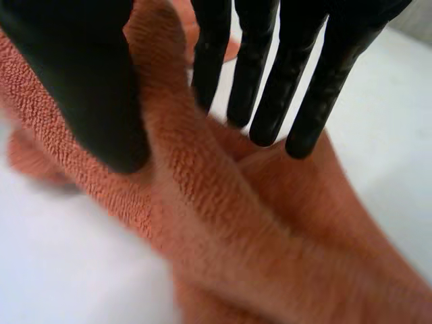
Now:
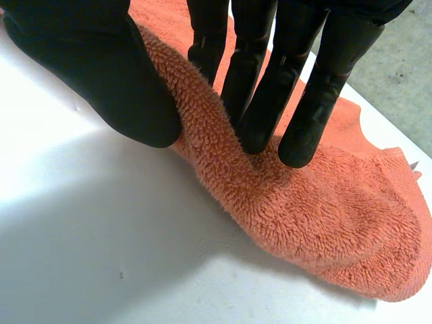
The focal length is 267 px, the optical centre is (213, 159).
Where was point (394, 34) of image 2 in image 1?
out of view
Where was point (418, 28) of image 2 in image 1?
out of view
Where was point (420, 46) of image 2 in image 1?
out of view
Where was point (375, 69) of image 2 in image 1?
out of view
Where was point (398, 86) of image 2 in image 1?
out of view
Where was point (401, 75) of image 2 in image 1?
out of view
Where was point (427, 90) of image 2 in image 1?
out of view
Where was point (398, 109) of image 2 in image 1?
out of view
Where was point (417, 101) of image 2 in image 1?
out of view
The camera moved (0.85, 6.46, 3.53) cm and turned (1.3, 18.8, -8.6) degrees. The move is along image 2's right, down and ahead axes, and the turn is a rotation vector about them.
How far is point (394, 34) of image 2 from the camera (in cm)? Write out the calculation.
Same point in image 1: out of view, so can't triangulate
Estimated depth ≈ 53.3 cm
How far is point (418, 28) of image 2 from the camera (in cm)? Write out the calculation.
Same point in image 1: out of view, so can't triangulate
Estimated depth ≈ 50.9 cm
